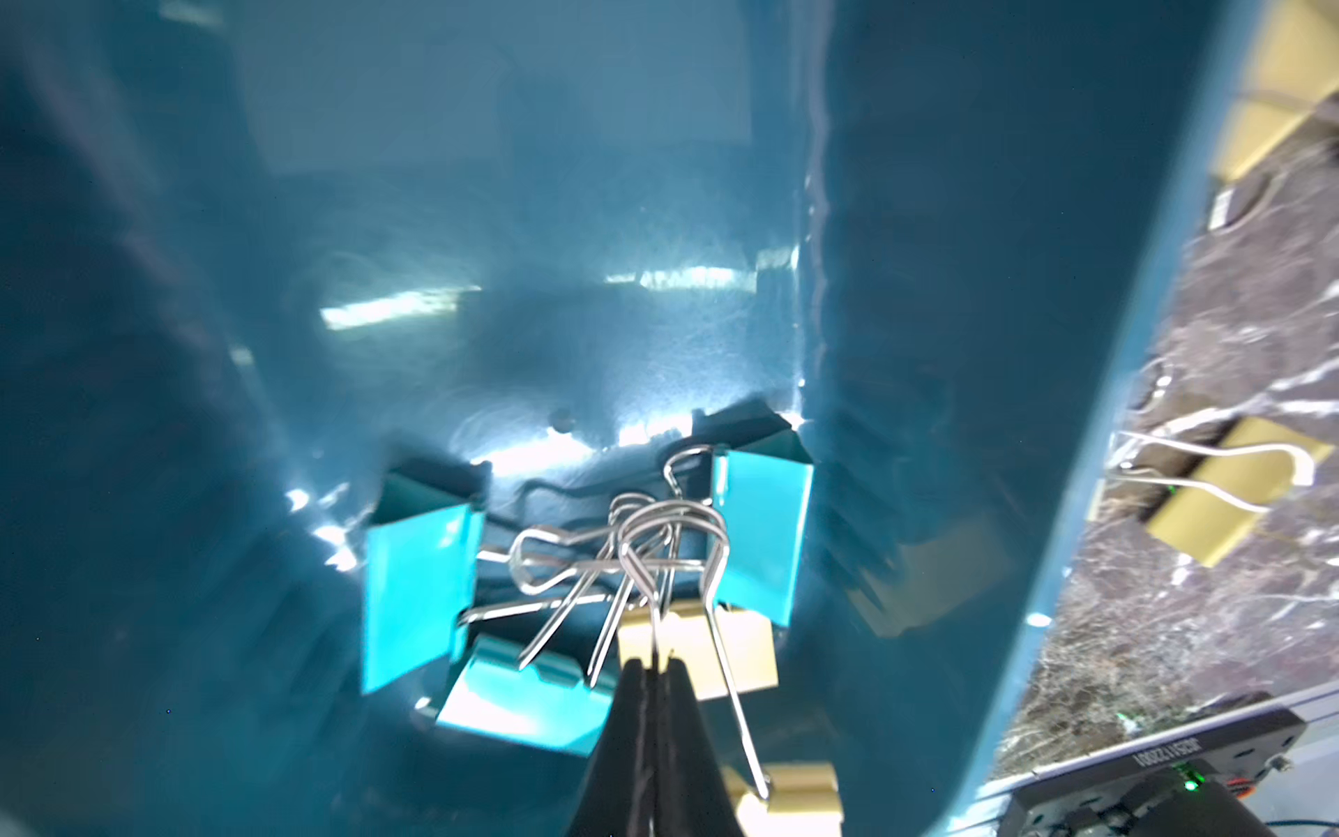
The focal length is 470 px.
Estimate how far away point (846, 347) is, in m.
0.115
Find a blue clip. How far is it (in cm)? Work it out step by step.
Location: (537, 707)
Opposite edges: (515, 742), (540, 654)
Size in pixels = sqrt((540 - 515)^2 + (742 - 654)^2) = 91 px
Actual size: about 2.7 cm
Depth = focal length * actual size / size in pixels = 470 * 2.7 / 91 = 13.9 cm
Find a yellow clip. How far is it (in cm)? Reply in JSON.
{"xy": [746, 629], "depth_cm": 14.5}
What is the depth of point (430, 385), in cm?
11.0
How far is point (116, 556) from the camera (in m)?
0.078
